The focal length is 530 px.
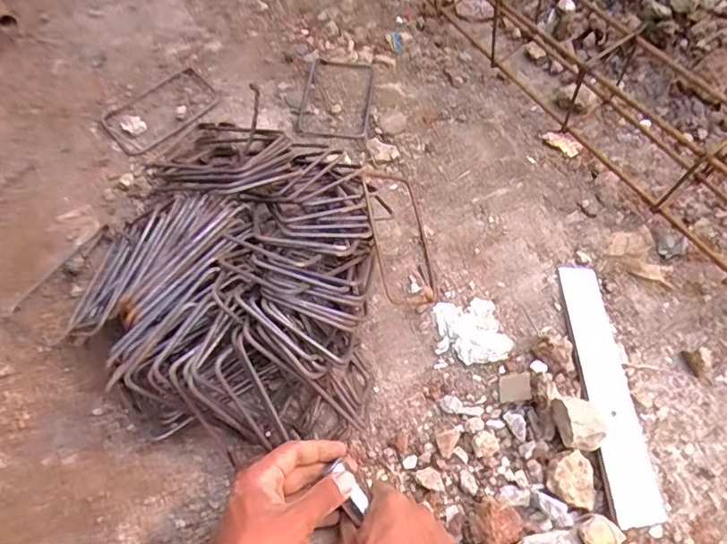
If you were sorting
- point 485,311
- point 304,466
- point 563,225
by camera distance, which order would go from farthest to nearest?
point 563,225 → point 485,311 → point 304,466

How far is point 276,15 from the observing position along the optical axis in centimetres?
77.5

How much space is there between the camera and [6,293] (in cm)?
58.0

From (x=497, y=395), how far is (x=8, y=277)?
1.795 ft

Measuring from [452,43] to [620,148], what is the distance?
0.329m

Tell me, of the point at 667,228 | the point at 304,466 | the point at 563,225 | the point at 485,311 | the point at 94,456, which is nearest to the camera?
the point at 304,466

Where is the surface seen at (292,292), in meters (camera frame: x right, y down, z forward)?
(-0.062, 0.018, 0.461)

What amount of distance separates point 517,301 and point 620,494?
207 mm

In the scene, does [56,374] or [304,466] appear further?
[56,374]

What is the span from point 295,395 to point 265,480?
14.4 cm

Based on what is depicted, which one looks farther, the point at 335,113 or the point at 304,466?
the point at 335,113

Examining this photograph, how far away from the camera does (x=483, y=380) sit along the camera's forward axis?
0.545m

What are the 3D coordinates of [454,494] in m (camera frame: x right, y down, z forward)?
(0.087, 0.214, 0.507)

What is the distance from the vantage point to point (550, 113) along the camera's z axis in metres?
0.827

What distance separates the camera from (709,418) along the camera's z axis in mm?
561

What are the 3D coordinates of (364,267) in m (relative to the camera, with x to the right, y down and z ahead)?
(0.001, -0.005, 0.541)

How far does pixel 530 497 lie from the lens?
48.7 cm

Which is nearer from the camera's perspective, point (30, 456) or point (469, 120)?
point (30, 456)

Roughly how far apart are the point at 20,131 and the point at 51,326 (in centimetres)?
29.9

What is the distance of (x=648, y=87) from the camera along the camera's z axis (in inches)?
31.69

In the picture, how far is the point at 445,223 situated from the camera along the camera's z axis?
2.026ft

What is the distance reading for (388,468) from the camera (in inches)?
20.53

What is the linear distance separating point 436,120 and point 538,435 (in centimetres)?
43.7
